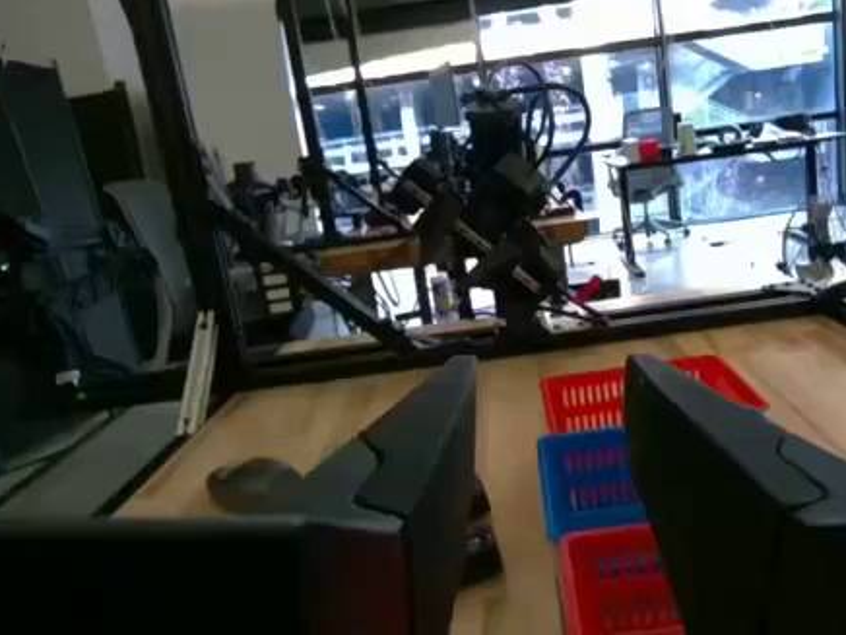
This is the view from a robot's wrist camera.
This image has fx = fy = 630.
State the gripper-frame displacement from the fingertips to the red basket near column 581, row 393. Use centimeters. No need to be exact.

6 cm right, 22 cm down, 38 cm forward.

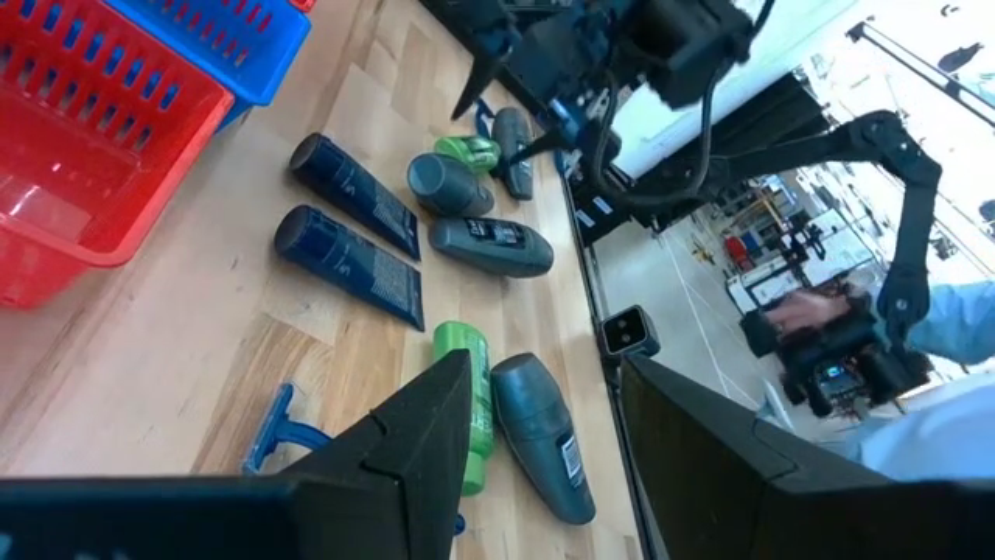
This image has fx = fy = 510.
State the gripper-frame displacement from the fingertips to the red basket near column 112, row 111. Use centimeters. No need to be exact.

17 cm left, 5 cm up, 12 cm forward.

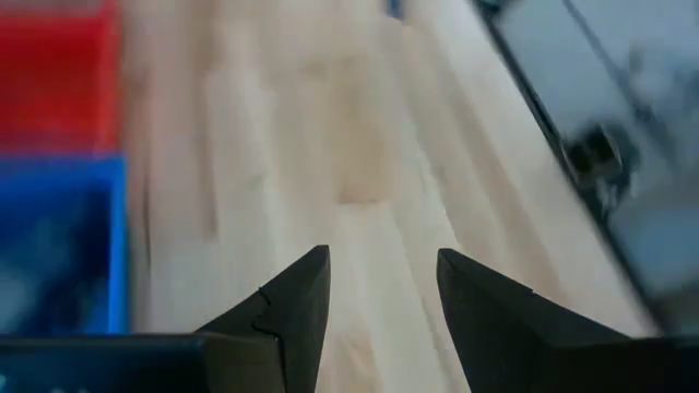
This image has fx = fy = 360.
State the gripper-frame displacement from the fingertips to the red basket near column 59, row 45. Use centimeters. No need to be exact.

22 cm left, 7 cm up, 17 cm forward.

